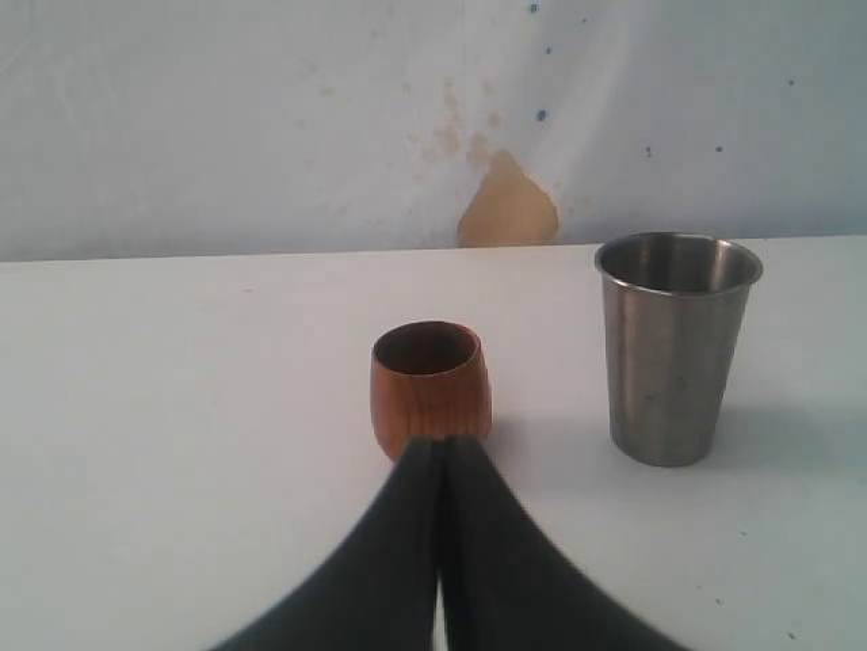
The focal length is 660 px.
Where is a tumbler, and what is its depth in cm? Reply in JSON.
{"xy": [676, 346], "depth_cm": 35.7}
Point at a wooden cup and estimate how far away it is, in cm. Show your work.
Location: (428, 385)
Edge pixels: (370, 398), (486, 374)
Apparent size = √((486 - 370)² + (398 - 374)²) = 118 px
Physical size ≈ 7.3 cm
Distance = focal length · physical size / apparent size = 660 · 7.3 / 118 = 40.8 cm
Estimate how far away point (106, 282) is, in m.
0.748
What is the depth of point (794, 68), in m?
0.678
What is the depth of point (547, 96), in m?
0.712
